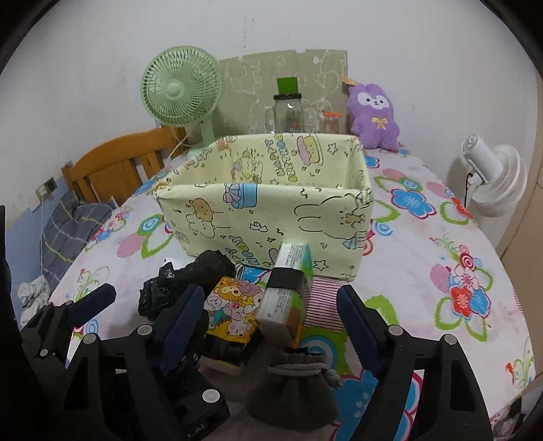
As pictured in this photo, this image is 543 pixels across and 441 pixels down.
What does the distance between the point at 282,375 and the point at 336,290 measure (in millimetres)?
101

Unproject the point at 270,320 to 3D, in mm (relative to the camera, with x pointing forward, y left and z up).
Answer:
(118, 0, -53)

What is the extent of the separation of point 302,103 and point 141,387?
684 millimetres

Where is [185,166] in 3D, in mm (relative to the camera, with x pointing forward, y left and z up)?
(218, 97, 76)

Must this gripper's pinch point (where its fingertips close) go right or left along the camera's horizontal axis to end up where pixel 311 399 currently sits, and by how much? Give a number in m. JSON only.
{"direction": "right", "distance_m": 0.023}

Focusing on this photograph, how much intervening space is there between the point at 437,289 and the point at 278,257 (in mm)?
172

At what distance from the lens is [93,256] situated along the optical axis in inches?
10.49

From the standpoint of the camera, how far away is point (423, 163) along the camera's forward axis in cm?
38.9

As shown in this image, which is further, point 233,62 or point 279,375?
point 233,62

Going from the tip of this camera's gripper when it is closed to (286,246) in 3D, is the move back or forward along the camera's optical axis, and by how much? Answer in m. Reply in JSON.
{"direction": "forward", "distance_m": 0.034}

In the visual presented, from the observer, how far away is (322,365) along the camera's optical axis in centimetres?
10.5

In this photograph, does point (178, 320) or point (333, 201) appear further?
point (333, 201)

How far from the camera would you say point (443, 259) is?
0.183 meters

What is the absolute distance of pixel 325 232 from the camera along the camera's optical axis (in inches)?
6.12

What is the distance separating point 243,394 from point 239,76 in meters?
0.720

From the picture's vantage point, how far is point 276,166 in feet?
0.936

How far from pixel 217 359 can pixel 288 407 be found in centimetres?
5.5

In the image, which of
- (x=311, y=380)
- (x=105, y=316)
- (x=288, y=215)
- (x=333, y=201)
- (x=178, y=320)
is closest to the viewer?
(x=178, y=320)

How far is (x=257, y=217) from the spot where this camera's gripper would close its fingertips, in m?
0.061

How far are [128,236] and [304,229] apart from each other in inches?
11.78

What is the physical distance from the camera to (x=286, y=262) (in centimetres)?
15.1

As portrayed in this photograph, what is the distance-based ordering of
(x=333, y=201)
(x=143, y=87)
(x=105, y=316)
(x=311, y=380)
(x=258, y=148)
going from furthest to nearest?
(x=143, y=87), (x=258, y=148), (x=105, y=316), (x=333, y=201), (x=311, y=380)

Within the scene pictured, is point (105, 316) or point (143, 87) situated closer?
point (105, 316)

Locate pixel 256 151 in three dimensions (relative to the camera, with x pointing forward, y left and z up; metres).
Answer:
(0.279, 0.019, 0.114)

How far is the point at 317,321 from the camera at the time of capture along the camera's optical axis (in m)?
0.163

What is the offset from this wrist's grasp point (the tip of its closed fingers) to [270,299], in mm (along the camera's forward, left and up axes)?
(1, 1, -6)

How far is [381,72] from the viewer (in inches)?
16.69
